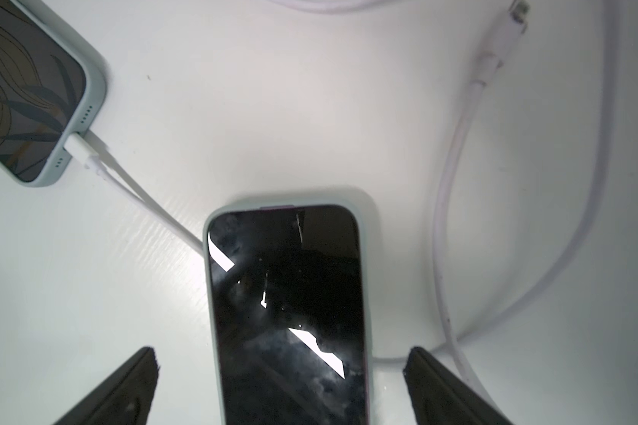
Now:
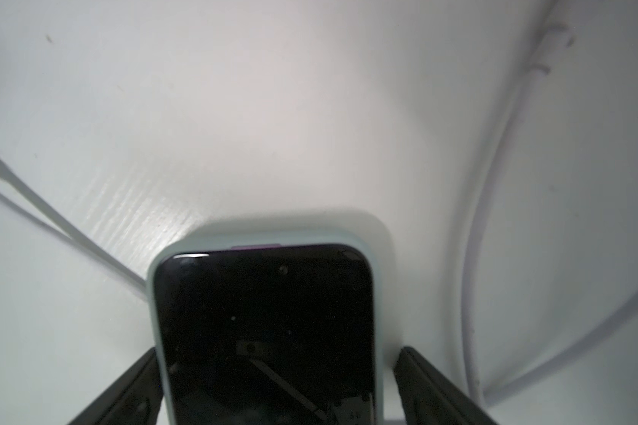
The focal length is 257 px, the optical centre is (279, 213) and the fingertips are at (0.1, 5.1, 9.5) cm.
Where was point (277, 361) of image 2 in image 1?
[292, 292]
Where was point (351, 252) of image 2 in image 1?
[342, 210]
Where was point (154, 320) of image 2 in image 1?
[205, 263]
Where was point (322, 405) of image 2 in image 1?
[324, 334]
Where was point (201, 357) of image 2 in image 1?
[237, 291]
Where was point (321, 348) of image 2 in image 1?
[322, 285]
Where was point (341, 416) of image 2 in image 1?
[338, 345]
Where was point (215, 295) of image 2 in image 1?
[248, 243]
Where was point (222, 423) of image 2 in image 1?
[250, 344]
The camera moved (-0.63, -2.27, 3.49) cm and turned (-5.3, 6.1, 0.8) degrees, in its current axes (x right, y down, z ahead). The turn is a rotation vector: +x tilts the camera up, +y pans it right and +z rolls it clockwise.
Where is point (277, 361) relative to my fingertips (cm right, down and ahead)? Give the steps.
In image 1: (292, 292)
Lens distortion: small
Without the rotation = (292, 292) rotated by (5.3, -6.1, -0.8) degrees = (266, 267)
Shift in y = 267 - 361 = -94 px
Pixels from centre = 267 - 213 = 54 px
Depth = (focal length · move down - pixels from centre · move ahead) / shift = (257 · (-2.27) - 54 · 3.49) / (-94) = (-583.39 - 188.46) / (-94) = -771.85 / (-94) = 8.2 cm
Right of the camera ≈ -0.1 cm
Down from the camera ≈ 4.4 cm
Offset = (right, down, depth) - fingertips = (-0.1, 4.4, 8.2) - (0.1, 5.1, 9.5) = (-0.2, -0.7, -1.3) cm
Would closing now pinch that exact spot? maybe
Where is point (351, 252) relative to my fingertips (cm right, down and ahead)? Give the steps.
In image 1: (342, 210)
Lens distortion: small
Without the rotation = (342, 210) rotated by (5.3, -6.1, -0.8) degrees = (314, 186)
Shift in y = 186 - 252 = -66 px
Pixels from centre = 186 - 213 = -27 px
Depth = (focal length · move down - pixels from centre · move ahead) / shift = (257 · (-2.27) - (-27) · 3.49) / (-66) = (-583.39 - (-94.23)) / (-66) = -489.16 / (-66) = 7.4 cm
Right of the camera = (x - centre x) · depth / focal length = (351 - 279) · 7.4 / 257 = 2.1 cm
Down from the camera = (y - centre y) · depth / focal length = (252 - 213) · 7.4 / 257 = 1.1 cm
Offset = (right, down, depth) - fingertips = (2.1, 1.1, 7.4) - (0.1, 5.1, 9.5) = (2.0, -4.0, -2.1) cm
Would closing now pinch that exact spot? no
